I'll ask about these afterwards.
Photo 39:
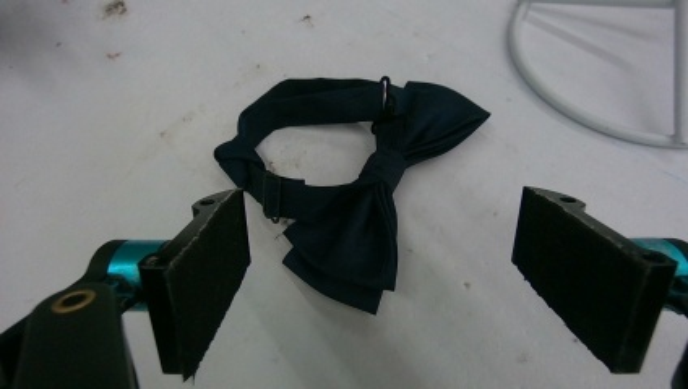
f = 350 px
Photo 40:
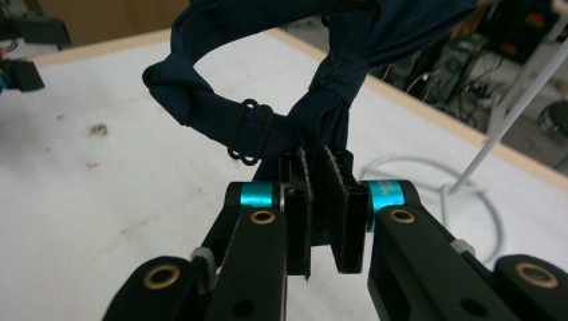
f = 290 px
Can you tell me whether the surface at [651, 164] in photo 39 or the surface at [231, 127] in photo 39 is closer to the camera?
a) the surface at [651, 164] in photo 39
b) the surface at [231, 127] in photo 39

a) the surface at [651, 164] in photo 39

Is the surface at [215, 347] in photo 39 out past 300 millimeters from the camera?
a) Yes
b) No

b) No

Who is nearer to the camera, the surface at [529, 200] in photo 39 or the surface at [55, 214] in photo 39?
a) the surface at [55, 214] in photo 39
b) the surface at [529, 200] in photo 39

b) the surface at [529, 200] in photo 39

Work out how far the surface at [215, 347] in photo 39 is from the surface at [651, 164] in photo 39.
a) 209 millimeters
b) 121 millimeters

a) 209 millimeters

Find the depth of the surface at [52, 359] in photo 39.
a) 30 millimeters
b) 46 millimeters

b) 46 millimeters

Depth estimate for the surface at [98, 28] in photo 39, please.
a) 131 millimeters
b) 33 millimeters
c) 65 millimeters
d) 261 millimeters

d) 261 millimeters

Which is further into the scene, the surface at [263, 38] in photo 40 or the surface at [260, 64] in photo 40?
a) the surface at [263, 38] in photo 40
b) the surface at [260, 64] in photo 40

a) the surface at [263, 38] in photo 40

